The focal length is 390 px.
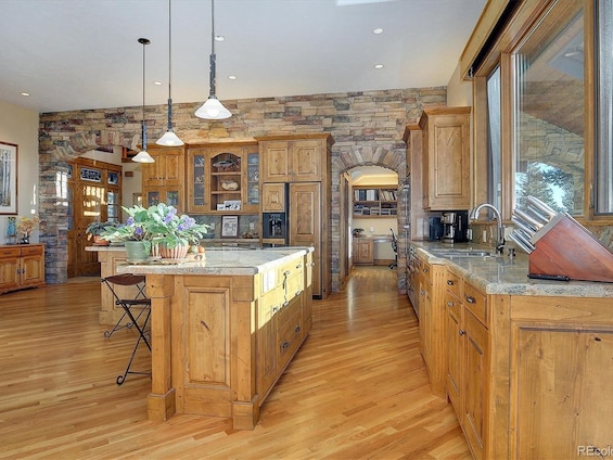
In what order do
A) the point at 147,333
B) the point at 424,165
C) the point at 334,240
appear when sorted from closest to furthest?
the point at 147,333, the point at 424,165, the point at 334,240

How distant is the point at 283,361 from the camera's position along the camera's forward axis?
279 centimetres

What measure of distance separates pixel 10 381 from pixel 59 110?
607cm

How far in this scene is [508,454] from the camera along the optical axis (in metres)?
1.45

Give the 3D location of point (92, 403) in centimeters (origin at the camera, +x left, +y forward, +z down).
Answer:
(136, 243, 110)

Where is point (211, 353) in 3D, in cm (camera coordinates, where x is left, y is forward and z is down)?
(55, 221, 71)

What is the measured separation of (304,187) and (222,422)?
4.09m

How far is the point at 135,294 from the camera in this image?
4.19 m

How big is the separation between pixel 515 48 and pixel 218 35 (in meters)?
3.02

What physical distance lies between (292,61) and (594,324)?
4658 mm

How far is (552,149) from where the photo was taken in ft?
8.43

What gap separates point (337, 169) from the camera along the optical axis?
6361 mm

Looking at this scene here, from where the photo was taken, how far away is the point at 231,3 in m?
3.68

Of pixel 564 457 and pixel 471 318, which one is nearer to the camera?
pixel 564 457

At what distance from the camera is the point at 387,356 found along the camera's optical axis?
129 inches

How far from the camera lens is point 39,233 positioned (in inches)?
287

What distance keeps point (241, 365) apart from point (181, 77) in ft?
15.9

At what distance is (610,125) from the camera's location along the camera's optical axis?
186 cm

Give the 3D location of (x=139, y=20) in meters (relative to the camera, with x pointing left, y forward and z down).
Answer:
(1.74, 3.98, -2.18)

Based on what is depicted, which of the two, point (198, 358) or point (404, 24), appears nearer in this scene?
point (198, 358)

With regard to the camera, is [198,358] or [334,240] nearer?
[198,358]

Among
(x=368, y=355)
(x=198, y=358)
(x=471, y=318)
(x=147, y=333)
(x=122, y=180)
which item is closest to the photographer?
(x=471, y=318)

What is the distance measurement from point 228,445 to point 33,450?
0.97 m
